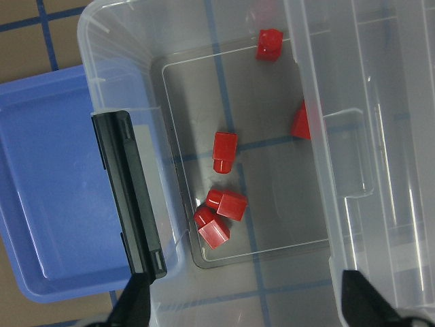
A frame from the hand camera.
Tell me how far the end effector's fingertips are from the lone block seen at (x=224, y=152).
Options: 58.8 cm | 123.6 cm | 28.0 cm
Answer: 28.0 cm
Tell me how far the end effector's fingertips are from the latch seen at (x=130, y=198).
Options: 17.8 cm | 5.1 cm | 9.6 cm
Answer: 17.8 cm
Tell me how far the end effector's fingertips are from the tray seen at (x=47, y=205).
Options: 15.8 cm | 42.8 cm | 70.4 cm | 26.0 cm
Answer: 42.8 cm
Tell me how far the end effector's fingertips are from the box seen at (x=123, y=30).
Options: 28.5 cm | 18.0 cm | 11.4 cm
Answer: 28.5 cm
